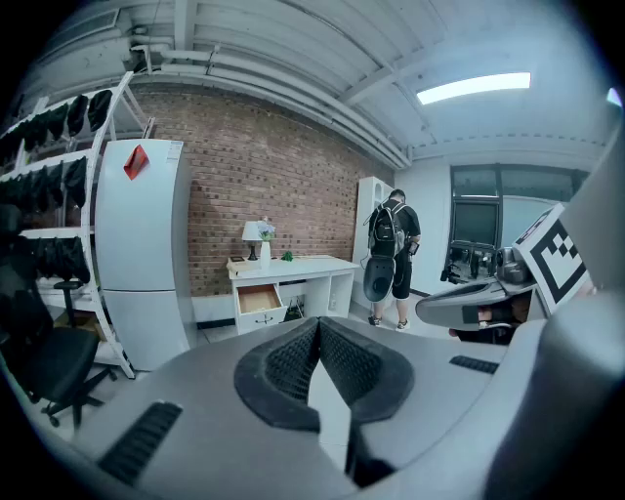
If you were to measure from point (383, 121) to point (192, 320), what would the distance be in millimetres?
3696

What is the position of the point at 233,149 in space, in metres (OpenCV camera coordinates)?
(-0.795, -0.972, 1.188)

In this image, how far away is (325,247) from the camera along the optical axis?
2.055m

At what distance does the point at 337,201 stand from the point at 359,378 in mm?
2151

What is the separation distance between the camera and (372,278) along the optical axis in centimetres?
144.1

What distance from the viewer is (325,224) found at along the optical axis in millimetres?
1994

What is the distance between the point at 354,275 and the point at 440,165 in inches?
109.29

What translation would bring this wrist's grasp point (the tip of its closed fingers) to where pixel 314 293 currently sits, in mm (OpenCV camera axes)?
(-5, 453, 1497)

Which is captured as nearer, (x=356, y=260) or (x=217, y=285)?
(x=217, y=285)

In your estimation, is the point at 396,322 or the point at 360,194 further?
the point at 360,194

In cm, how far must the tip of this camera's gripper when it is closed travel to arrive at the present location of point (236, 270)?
92.0

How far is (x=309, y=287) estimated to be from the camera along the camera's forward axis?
1.720 meters

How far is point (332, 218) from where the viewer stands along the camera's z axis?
6.723 ft

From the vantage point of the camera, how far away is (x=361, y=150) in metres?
2.224

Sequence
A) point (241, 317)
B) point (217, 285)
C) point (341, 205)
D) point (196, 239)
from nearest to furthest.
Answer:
point (241, 317)
point (196, 239)
point (217, 285)
point (341, 205)

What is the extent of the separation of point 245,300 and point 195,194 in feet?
3.420

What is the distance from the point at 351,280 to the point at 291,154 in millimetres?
1600

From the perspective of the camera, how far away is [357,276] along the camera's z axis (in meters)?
2.188

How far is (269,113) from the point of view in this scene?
1284 millimetres

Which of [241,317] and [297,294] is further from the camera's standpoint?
[297,294]

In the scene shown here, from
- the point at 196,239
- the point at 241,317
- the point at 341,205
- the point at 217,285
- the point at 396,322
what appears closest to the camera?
the point at 241,317

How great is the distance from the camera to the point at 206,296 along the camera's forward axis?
125.0 centimetres

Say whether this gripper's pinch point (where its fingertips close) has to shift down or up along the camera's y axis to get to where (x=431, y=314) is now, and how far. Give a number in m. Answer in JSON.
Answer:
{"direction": "down", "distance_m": 0.020}

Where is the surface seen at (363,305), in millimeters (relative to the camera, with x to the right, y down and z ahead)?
(742, 862, 2087)

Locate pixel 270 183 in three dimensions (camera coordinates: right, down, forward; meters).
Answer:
(-0.470, -0.704, 1.479)

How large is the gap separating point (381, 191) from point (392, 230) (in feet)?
3.631

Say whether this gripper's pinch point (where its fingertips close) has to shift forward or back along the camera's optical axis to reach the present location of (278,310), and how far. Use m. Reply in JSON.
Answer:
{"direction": "forward", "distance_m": 0.791}
